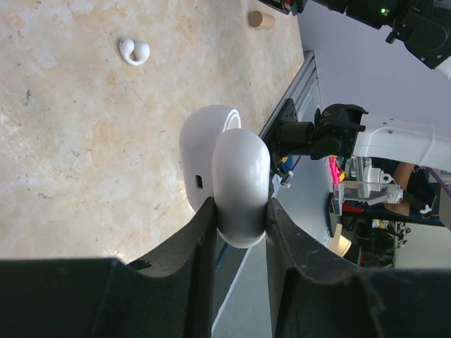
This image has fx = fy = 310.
[request] Identify whichever of the tabletop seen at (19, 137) and the wooden cylinder lies farther from the camera.
[reply] the wooden cylinder
[request] What distance separates the loose white earbud from the camera? (Unit: inches)
[reply] 11.1 inches
[request] In this picture, how far from the camera is the white charging case? (Unit: inches)
[reply] 4.8 inches
[request] Do you know how wide the loose white earbud is? (Unit: inches)
[reply] 1.0 inches
